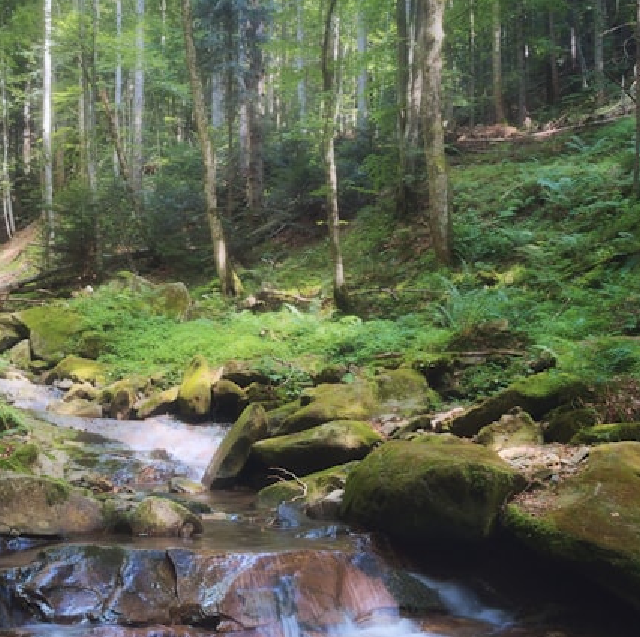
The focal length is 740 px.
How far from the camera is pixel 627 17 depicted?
2718 cm

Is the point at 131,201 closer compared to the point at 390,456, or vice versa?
the point at 390,456

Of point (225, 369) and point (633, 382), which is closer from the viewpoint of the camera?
point (633, 382)

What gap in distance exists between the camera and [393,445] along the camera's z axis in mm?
8058

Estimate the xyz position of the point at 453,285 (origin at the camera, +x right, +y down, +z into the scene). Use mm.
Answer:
(2432, -484, 14562)

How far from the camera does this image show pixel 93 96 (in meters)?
24.0

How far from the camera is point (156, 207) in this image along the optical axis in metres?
23.0

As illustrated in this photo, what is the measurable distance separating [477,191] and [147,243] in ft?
30.4

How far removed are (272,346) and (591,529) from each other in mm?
9054

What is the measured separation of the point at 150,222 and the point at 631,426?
1713 centimetres

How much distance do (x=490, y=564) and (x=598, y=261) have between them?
810 centimetres

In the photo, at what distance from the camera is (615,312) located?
11.8 meters

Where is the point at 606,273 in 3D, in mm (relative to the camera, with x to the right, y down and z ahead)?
(4692, -605, 13197)

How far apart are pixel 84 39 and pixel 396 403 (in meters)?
15.2

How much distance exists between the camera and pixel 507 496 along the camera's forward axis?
6.92 metres

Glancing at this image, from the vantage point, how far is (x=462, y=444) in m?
7.83

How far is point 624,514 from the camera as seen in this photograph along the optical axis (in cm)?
613

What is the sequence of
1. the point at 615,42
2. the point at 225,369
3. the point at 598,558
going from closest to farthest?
1. the point at 598,558
2. the point at 225,369
3. the point at 615,42

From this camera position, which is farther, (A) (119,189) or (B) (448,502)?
(A) (119,189)

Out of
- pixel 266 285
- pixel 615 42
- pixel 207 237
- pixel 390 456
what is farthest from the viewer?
pixel 615 42

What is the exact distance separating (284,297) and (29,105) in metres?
18.9

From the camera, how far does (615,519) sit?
6097mm

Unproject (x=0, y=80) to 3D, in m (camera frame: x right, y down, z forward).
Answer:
(-11.71, -8.42, 27.39)
